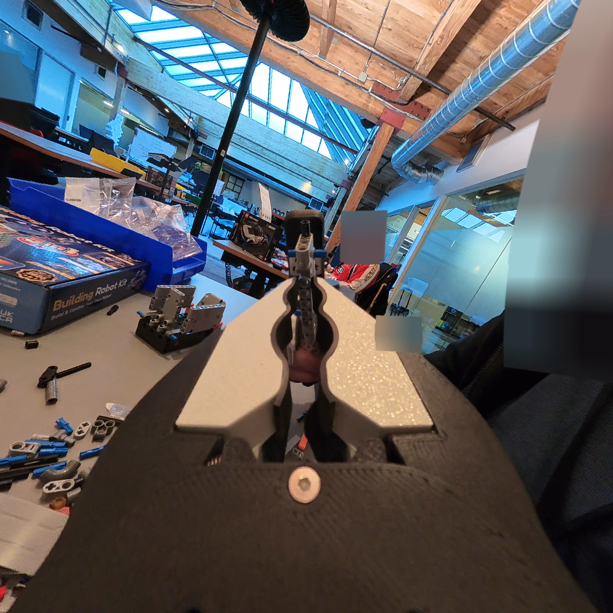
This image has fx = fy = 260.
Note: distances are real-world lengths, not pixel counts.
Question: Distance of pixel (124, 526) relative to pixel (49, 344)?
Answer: 0.346 m

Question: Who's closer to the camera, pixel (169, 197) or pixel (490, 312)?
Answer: Pixel (490, 312)

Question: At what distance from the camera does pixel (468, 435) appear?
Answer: 0.061 m

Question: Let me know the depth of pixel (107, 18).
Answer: 4.950 m

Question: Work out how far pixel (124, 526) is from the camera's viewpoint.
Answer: 0.044 m

